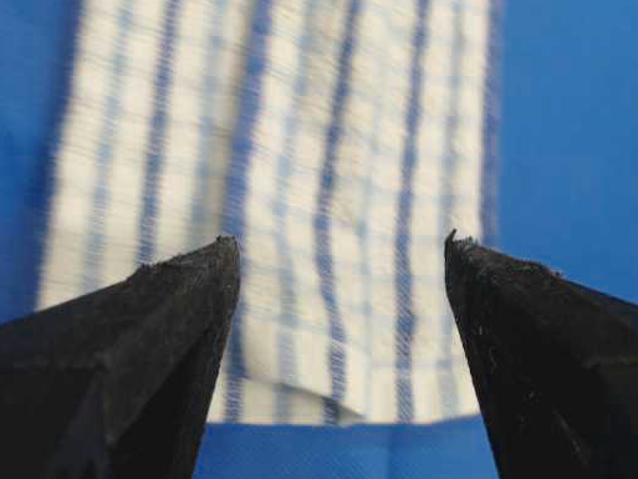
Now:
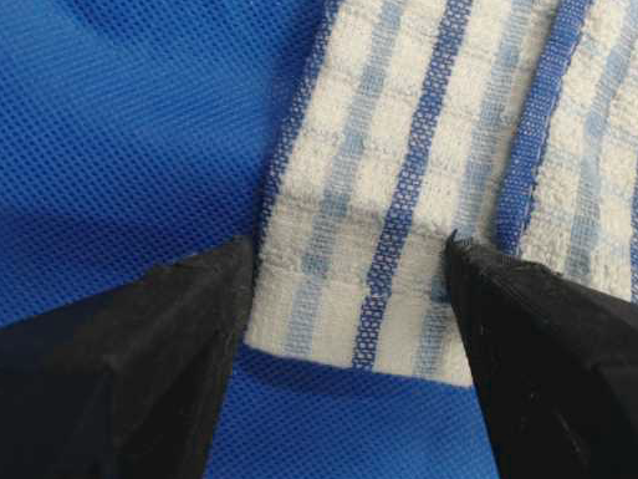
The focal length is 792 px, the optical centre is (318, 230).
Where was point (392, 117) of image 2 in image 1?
[122, 221]
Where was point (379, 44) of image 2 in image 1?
[106, 171]
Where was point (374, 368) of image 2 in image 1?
hidden
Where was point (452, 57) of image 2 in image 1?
[161, 174]
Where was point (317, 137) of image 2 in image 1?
[66, 242]
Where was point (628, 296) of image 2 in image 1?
[318, 325]
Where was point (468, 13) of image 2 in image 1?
[169, 142]
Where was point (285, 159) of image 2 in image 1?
[43, 260]
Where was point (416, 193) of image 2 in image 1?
hidden
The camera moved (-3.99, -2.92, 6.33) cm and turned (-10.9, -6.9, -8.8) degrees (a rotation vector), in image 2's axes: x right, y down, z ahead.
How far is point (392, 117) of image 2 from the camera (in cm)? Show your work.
Same point in image 1: (122, 221)
Lens distortion: small
Corrected for the turn = (122, 221) rotated by (10.9, 6.9, 8.8) degrees = (233, 47)
Shift in x = 233 - 392 = -159 px
Pixels from centre = 233 - 318 = -85 px
Depth = (focal length * move right - pixels from centre * move ahead) / shift = (792 * (-3.99) - (-85) * 6.33) / (-159) = (-3160.08 - (-538.05)) / (-159) = -2622.03 / (-159) = 16.5 cm
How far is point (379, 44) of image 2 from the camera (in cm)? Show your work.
Same point in image 1: (106, 171)
Lens distortion: small
Corrected for the turn = (106, 171) rotated by (10.9, 6.9, 8.8) degrees = (223, -6)
Shift in x = 223 - 379 = -156 px
Pixels from centre = 223 - 318 = -95 px
Depth = (focal length * move right - pixels from centre * move ahead) / shift = (792 * (-3.99) - (-95) * 6.33) / (-156) = (-3160.08 - (-601.35)) / (-156) = -2558.73 / (-156) = 16.4 cm
